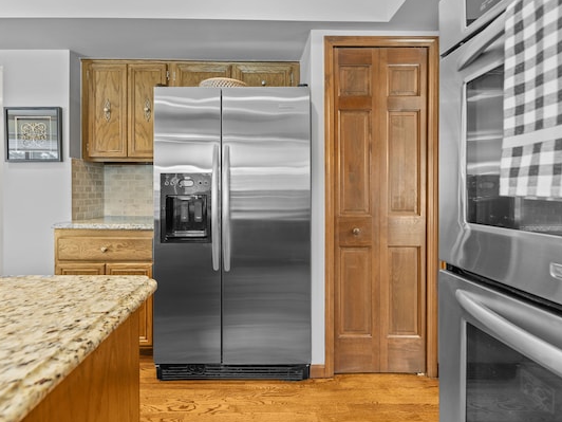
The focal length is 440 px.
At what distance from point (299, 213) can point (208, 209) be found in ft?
1.84

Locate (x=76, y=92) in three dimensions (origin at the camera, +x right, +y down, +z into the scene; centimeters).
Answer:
(-153, -89, 320)

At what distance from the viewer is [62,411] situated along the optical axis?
0.61m

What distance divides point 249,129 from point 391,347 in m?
1.65

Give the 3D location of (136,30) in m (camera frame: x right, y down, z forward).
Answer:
(-0.92, -1.15, 2.75)

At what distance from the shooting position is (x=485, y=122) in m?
0.97

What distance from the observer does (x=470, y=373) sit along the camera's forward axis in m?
1.01

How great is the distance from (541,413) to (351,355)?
211cm

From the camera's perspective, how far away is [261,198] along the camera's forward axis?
8.78 ft

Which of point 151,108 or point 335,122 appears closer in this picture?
point 335,122

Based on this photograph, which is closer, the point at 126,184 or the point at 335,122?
the point at 335,122

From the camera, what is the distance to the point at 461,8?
1.07 metres

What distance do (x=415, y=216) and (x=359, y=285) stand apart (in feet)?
1.85

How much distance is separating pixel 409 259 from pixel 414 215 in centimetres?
29

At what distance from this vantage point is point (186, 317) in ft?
8.81

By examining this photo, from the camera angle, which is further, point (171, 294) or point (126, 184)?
point (126, 184)

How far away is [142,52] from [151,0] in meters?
0.66

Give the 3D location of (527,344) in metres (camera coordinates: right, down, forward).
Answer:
(0.43, 0.23, 0.77)

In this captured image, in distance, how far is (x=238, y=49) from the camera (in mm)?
3087

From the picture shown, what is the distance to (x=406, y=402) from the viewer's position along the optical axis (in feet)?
8.05

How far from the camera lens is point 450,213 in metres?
1.12
